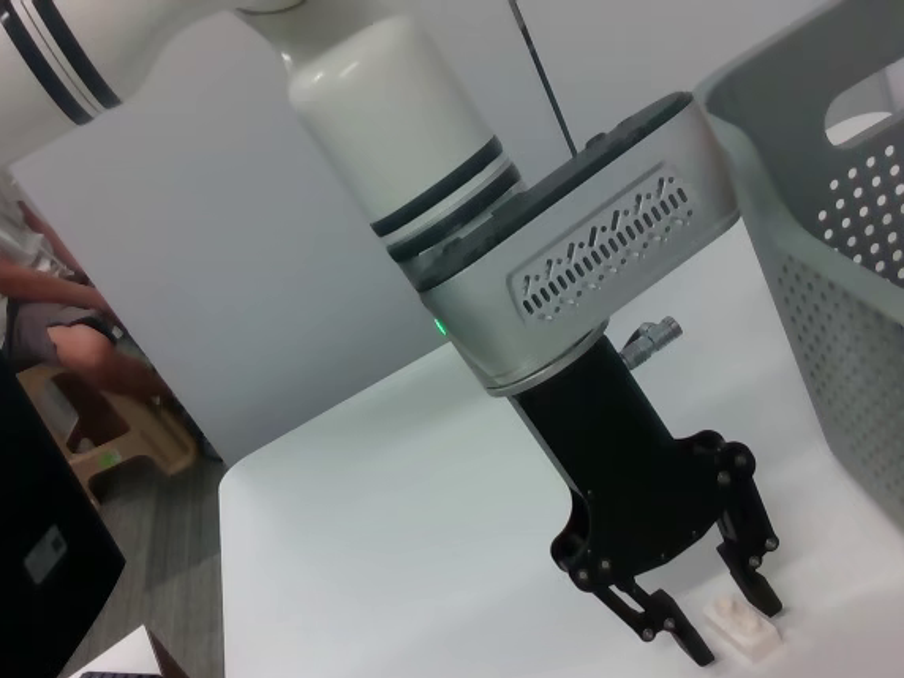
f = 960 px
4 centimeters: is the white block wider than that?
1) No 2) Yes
1
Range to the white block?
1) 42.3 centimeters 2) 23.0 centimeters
1
